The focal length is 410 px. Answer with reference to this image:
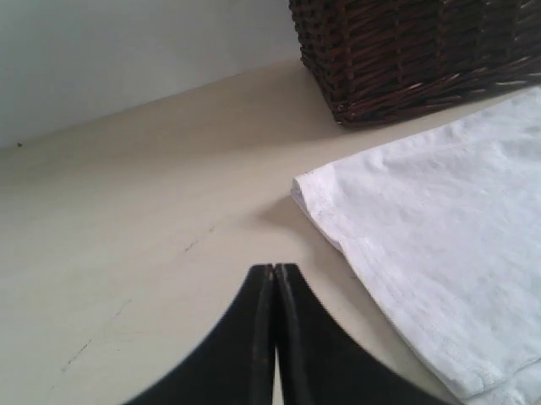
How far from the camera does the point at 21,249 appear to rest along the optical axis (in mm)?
420

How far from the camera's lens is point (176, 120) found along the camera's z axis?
0.57m

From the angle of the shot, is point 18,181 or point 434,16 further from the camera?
point 18,181

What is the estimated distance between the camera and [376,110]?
436 millimetres

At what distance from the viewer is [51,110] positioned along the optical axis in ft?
2.00

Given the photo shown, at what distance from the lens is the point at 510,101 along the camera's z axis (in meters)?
0.42

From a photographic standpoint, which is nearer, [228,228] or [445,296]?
[445,296]

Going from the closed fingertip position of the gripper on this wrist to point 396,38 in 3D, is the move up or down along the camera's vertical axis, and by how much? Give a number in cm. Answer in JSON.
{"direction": "up", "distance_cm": 16.7}

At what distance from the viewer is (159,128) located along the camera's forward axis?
560 mm

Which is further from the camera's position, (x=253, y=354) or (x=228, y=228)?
(x=228, y=228)

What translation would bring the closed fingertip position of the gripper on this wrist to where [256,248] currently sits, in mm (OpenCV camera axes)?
(-12, 22, 228)

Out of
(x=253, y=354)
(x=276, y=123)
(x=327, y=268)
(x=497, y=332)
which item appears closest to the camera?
(x=253, y=354)

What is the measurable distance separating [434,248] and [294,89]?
321mm

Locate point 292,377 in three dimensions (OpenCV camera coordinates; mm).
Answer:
(4, 31, 68)

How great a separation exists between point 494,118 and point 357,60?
0.14 m

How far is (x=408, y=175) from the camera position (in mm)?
374

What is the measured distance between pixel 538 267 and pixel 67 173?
49.6 cm

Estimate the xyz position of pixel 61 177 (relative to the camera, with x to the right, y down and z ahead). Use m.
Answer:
(-0.255, -0.008, 0.515)

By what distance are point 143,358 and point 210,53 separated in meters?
0.45

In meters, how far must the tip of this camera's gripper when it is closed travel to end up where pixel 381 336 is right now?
0.17

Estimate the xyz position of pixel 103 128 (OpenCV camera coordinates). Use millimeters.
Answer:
(-237, -79, 599)

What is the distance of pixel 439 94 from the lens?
1.424ft

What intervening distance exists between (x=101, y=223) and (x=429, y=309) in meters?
0.32

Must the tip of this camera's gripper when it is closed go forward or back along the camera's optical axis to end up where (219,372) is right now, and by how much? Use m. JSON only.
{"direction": "back", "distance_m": 0.053}

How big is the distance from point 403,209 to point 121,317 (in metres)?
0.24

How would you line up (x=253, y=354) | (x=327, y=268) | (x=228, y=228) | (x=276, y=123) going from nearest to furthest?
(x=253, y=354) → (x=327, y=268) → (x=228, y=228) → (x=276, y=123)

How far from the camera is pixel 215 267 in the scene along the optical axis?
1.124 feet
